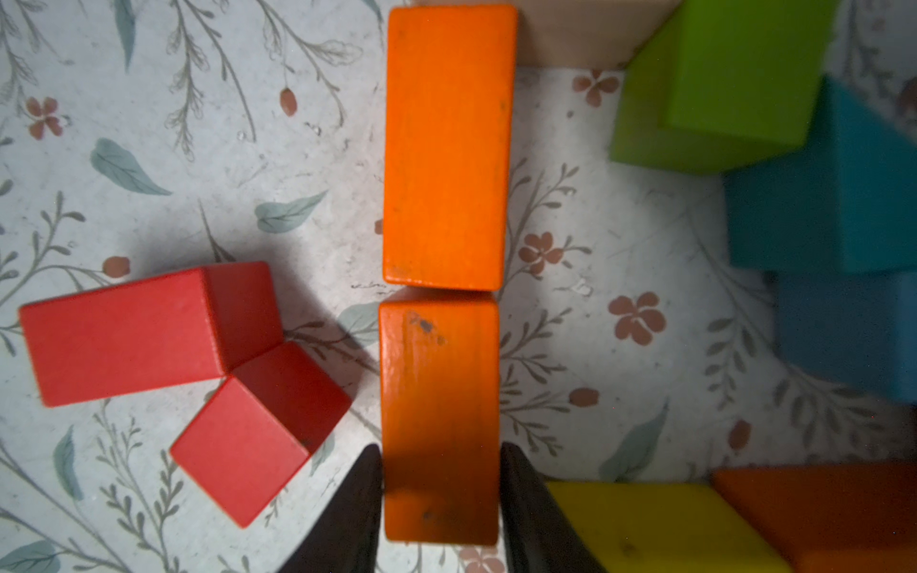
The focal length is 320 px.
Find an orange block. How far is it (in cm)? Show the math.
Location: (438, 387)
Endpoints: (381, 417), (498, 417)
Apparent span = 498 - 381 = 117 px
True span ≈ 2.9 cm
Depth = focal length * true span / apparent span = 320 * 2.9 / 117 = 7.9 cm
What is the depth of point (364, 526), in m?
0.071
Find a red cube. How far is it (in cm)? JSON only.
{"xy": [243, 456], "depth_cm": 8.5}
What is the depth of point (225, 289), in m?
0.089
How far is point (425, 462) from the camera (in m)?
0.081
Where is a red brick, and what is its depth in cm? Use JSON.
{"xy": [124, 337], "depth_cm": 8.6}
